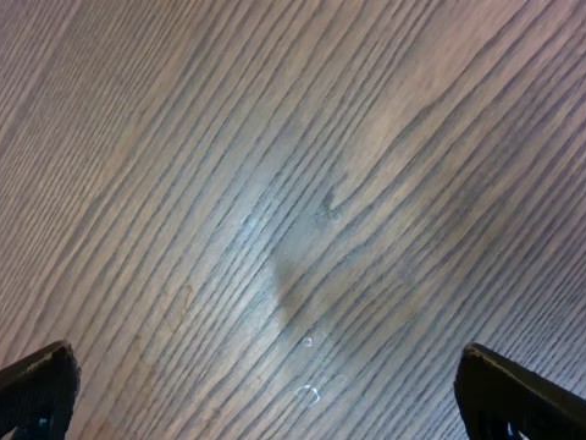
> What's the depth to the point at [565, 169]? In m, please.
0.190 meters.
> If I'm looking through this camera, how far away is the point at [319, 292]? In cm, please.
21.0 centimeters.
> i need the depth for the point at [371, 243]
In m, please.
0.205 meters.
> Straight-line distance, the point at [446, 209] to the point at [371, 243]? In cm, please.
3.9 centimeters.
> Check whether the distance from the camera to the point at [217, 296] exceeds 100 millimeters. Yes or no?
Yes.
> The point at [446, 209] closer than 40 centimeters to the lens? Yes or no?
Yes.
